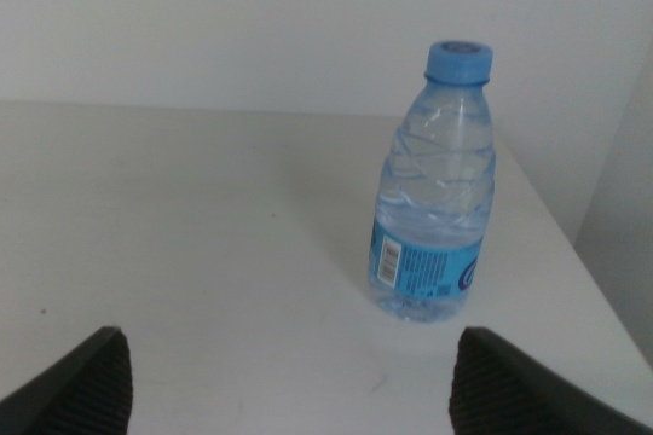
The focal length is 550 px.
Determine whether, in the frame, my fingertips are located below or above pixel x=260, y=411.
The fingertips appear above pixel x=260, y=411 in the frame.
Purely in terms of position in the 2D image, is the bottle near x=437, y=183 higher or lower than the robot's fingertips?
In the 2D image, the bottle near x=437, y=183 appears higher than the robot's fingertips.
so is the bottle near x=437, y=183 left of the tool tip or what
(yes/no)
no
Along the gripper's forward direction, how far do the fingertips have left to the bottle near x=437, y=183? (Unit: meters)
Roughly 0.18 meters ahead of the tips.
